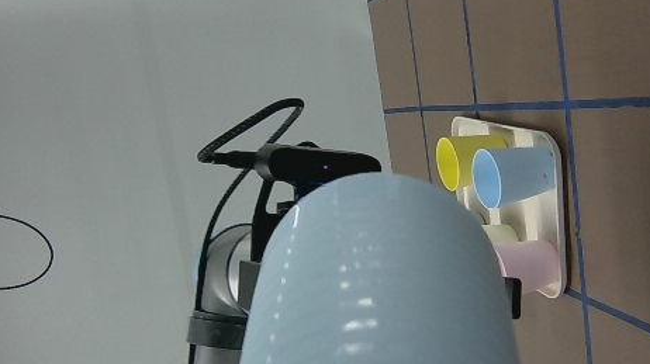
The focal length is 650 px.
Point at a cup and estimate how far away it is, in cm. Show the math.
Pixel: (510, 174)
Opposite edges: (473, 177), (555, 177)
Apparent span = 555 - 473 = 82 px
Physical span ≈ 10.2 cm
Depth = focal length × physical span / apparent span = 650 × 10.2 / 82 = 80.9 cm
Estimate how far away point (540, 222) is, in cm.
87.0
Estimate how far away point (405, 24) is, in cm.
123.0
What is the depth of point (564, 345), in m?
0.874
